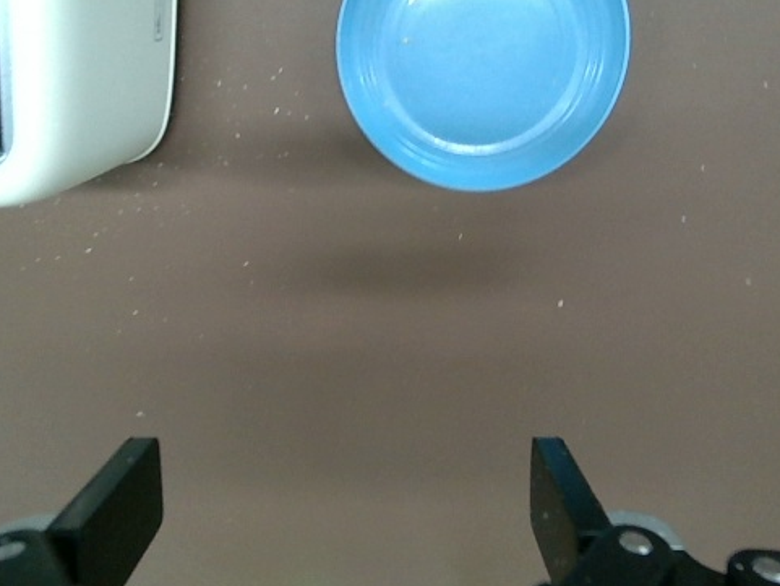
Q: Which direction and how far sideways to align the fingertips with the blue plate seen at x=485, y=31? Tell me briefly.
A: It comes to 0.078 m to the right.
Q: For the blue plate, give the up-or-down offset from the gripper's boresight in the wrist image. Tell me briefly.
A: Approximately 0.165 m up.
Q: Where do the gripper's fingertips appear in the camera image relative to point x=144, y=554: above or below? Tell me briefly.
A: The gripper's fingertips appear above point x=144, y=554 in the camera image.
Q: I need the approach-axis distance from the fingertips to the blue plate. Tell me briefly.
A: Roughly 0.292 m ahead of the tips.
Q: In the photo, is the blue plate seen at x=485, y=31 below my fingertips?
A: No.
